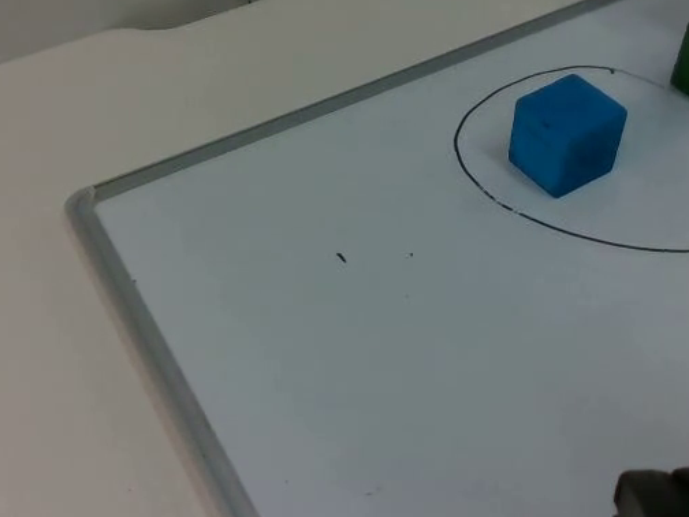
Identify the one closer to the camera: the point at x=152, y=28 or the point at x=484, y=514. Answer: Pretty sure it's the point at x=484, y=514.
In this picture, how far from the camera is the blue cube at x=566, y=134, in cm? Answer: That's 51.8 centimeters.
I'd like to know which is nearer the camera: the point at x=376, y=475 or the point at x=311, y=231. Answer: The point at x=376, y=475, it seems.
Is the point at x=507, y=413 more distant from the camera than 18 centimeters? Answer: Yes.
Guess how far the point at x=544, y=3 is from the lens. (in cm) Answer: 72.5 centimeters, roughly.
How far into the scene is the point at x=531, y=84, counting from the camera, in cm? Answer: About 64.4 centimeters.
